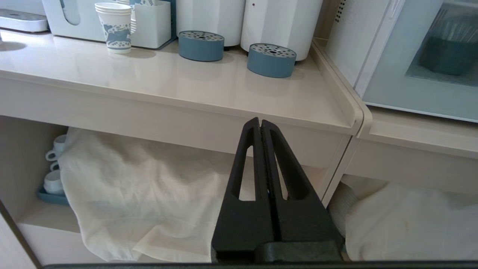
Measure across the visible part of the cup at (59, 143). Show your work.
Actual size ≈ 10.5 cm
Opposite edges: (49, 161), (65, 134)
Size in the image = √((65 − 49)² + (161 − 134)²) = 31 px
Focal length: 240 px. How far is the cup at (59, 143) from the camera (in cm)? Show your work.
Distance from the camera = focal length × actual size ÷ size in the image = 240 × 10.5 ÷ 31 = 81.3 cm
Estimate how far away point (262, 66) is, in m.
0.572
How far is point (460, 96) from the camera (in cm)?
45.6
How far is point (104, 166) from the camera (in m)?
0.716
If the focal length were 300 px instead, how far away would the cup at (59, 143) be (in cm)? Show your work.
Distance from the camera = focal length × actual size ÷ size in the image = 300 × 10.5 ÷ 31 = 101.6 cm
